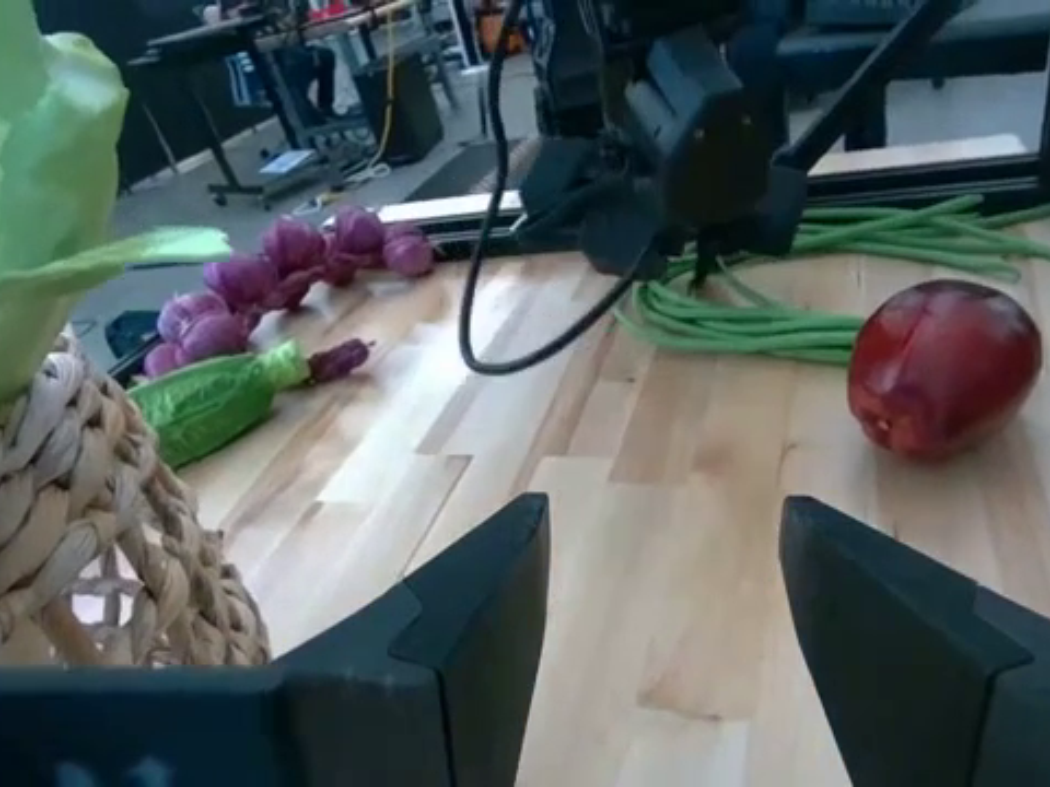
Looking at the red onion at 948,366, how wide is it? Use inches.
In reality, the red onion at 948,366 is 3.4 inches wide.

What depth would a depth sensor at the camera report for the red onion at 948,366? Use inches.
The red onion at 948,366 appears at a camera distance of 12.0 inches.

